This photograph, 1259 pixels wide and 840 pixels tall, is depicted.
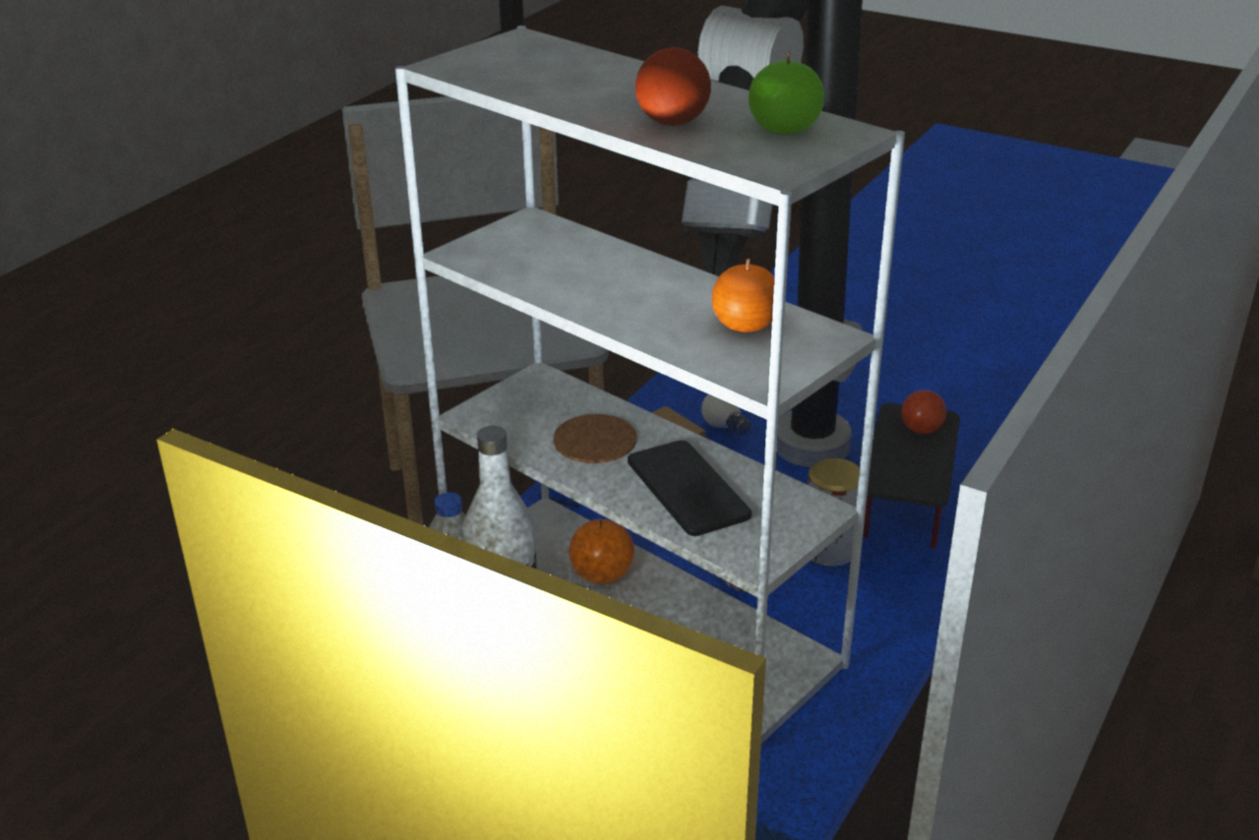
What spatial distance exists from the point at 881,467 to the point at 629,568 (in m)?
0.340

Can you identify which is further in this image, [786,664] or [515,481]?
[515,481]

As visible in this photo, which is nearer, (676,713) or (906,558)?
(676,713)

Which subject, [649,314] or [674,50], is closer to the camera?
[674,50]

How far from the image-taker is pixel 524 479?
3.133m

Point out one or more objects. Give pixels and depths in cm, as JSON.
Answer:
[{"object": "ball", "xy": [924, 411], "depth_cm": 176.7}]

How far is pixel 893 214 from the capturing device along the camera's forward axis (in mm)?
1257

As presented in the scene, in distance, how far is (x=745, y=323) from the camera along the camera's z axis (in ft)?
4.307

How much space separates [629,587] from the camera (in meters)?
1.659

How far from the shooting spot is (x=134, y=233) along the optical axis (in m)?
4.224

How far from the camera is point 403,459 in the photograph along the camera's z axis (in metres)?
2.706

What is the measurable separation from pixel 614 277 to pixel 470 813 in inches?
21.56

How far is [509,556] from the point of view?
1459 millimetres

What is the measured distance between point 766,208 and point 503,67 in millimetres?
319

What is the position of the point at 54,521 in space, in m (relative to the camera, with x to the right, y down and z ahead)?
(-1.242, 0.220, 3.015)

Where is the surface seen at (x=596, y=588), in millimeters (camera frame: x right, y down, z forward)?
(-39, 200, 1658)

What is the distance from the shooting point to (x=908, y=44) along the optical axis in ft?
18.552

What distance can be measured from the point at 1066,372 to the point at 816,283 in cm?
59.0
